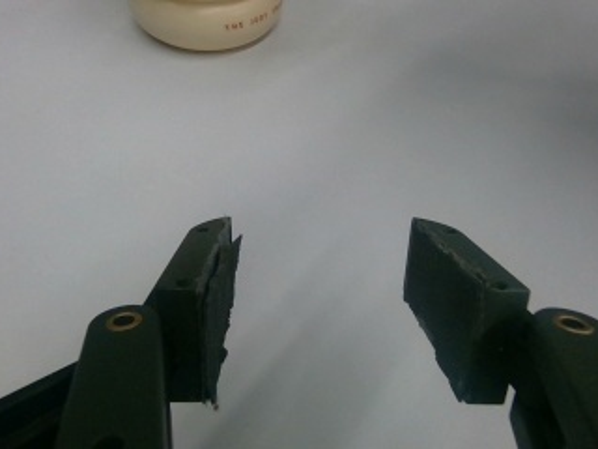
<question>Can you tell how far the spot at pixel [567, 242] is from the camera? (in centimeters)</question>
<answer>I'd say 20.9 centimeters.</answer>
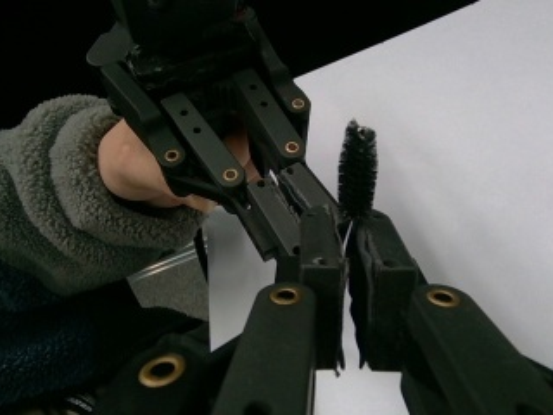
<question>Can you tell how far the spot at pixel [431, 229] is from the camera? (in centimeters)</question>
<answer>I'd say 24.6 centimeters.</answer>
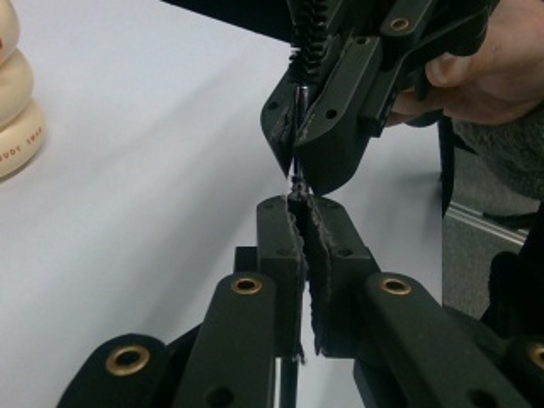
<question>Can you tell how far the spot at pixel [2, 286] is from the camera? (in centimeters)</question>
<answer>I'd say 18.3 centimeters.</answer>
